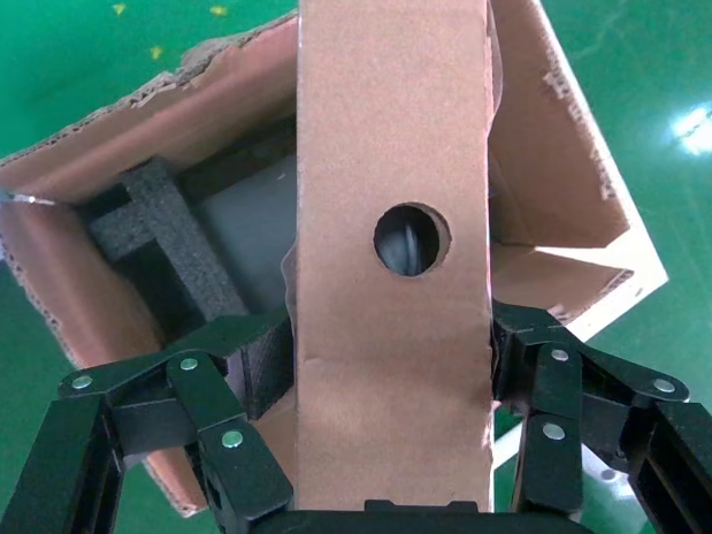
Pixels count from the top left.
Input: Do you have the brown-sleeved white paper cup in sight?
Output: no
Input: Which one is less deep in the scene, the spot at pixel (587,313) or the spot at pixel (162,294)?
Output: The spot at pixel (587,313) is nearer.
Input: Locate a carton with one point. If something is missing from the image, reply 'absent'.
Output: (163,113)
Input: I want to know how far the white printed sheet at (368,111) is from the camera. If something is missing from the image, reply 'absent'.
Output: absent
